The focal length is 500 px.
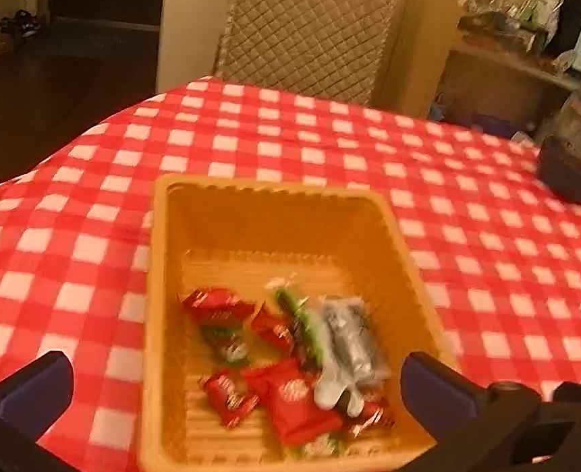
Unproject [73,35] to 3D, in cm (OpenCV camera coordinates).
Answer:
(-129.9, -123.6, 269.4)

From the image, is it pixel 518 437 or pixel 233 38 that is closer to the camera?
pixel 518 437

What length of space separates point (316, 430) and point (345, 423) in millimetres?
24

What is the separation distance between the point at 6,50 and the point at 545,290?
9.264 ft

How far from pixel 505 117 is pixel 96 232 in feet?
4.938

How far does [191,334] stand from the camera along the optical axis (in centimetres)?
38.4

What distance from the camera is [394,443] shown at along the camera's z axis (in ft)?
1.141

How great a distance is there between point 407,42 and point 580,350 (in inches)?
44.76

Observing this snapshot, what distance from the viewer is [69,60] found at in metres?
2.434

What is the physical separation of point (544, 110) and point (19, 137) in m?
1.982

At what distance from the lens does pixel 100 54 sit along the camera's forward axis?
8.365 feet

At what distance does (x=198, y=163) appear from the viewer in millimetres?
567

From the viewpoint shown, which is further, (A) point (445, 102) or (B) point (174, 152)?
(A) point (445, 102)

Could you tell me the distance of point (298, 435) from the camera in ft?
1.050

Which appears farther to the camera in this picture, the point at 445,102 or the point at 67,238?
the point at 445,102

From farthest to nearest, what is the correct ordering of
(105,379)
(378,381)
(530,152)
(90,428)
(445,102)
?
1. (445,102)
2. (530,152)
3. (378,381)
4. (105,379)
5. (90,428)

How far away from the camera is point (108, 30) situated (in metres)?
2.835

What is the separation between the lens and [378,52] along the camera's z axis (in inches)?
49.76

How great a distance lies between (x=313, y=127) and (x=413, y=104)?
695mm

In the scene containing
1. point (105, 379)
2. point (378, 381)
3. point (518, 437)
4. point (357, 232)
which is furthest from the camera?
point (357, 232)

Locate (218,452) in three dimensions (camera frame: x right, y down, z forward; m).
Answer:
(-0.046, 0.147, 0.316)

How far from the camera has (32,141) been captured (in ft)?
5.899

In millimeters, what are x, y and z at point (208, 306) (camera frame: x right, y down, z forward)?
(-58, 50, 354)
